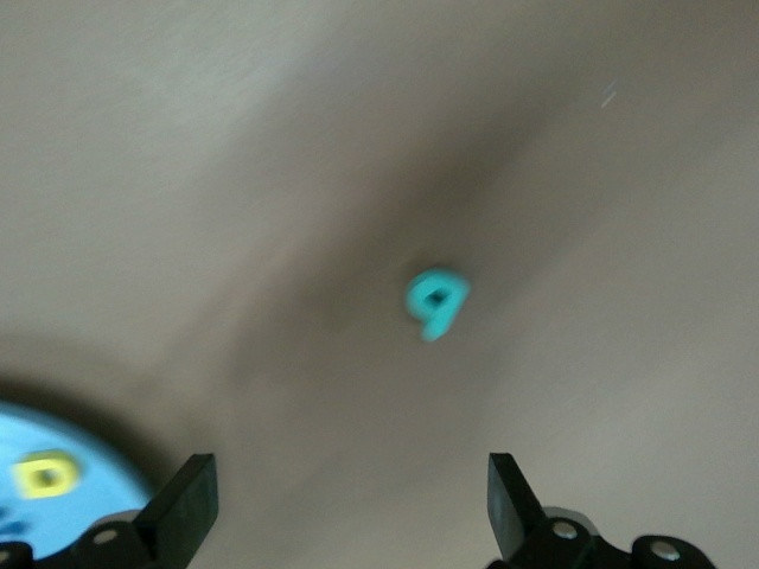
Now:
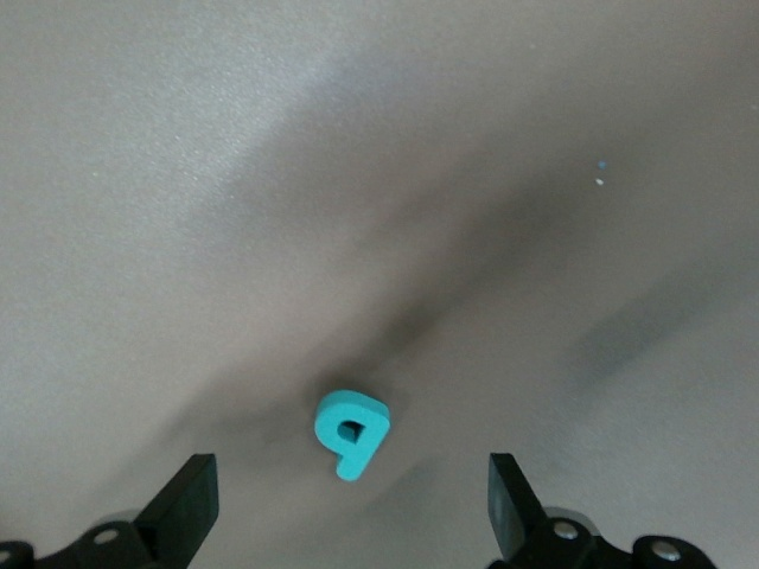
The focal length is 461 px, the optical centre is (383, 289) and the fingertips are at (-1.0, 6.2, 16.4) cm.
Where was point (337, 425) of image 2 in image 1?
[422, 300]
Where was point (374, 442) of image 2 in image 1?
[455, 304]
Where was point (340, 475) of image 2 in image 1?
[425, 338]
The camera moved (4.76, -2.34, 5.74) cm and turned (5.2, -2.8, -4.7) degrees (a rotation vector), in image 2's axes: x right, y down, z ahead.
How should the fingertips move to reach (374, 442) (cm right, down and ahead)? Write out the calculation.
In image 1: (455, 304)
Lens distortion: small
Corrected for the turn = (455, 304) rotated by (-5.2, 2.8, 4.7) degrees = (476, 353)
Parallax in x = 476 - 374 = 102 px
Pixels from centre = 476 - 383 = 93 px
Depth = (focal length * move right - pixels from centre * move ahead) / parallax = (461 * 4.76 - 93 * 5.74) / 102 = (2194.36 - 533.82) / 102 = 1660.54 / 102 = 16.3 cm
Right of the camera = (x - centre x) * depth / focal length = (374 - 383) * 16.3 / 461 = -0.3 cm
Down from the camera = (y - centre y) * depth / focal length = (442 - 289) * 16.3 / 461 = 5.4 cm
From the fingertips = (right, down, depth) - fingertips = (-0.3, 5.4, 16.3) - (-1.0, 6.2, 16.4) = (0.7, -0.8, -0.1) cm
Would the fingertips close on that exact spot? yes
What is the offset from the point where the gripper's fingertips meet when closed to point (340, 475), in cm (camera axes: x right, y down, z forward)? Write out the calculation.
In image 1: (425, 338)
Lens distortion: small
Corrected for the turn = (425, 338) rotated by (-5.2, 2.8, 4.7) degrees = (443, 385)
Parallax in x = 443 - 340 = 103 px
Pixels from centre = 443 - 383 = 60 px
Depth = (focal length * move right - pixels from centre * move ahead) / parallax = (461 * 4.76 - 60 * 5.74) / 103 = (2194.36 - 344.4) / 103 = 1849.96 / 103 = 18.0 cm
Right of the camera = (x - centre x) * depth / focal length = (340 - 383) * 18.0 / 461 = -1.7 cm
Down from the camera = (y - centre y) * depth / focal length = (475 - 289) * 18.0 / 461 = 7.3 cm
From the fingertips = (right, down, depth) - fingertips = (-1.7, 7.3, 18.0) - (-1.0, 6.2, 16.4) = (-0.7, 1.1, 1.6) cm
Would the fingertips close on that exact spot? maybe
